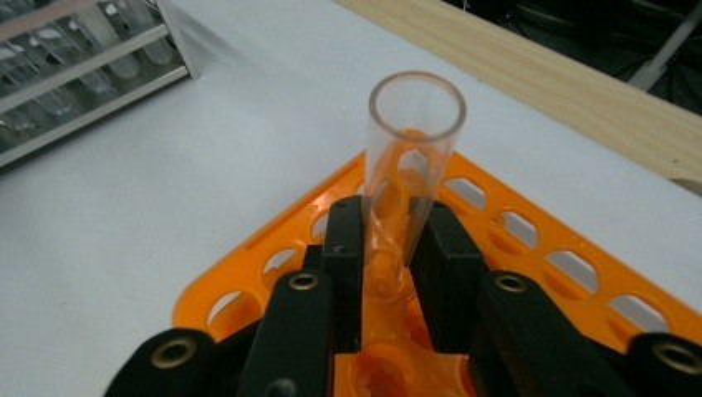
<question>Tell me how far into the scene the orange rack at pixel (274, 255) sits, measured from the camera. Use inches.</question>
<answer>5 inches</answer>
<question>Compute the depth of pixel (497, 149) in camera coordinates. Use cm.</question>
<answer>21 centimetres</answer>
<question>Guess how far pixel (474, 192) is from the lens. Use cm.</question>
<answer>14 centimetres</answer>
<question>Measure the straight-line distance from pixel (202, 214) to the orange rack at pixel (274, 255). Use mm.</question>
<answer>85 millimetres</answer>
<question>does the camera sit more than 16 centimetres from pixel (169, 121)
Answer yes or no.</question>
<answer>yes</answer>
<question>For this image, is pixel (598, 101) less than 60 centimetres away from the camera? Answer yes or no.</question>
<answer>yes</answer>
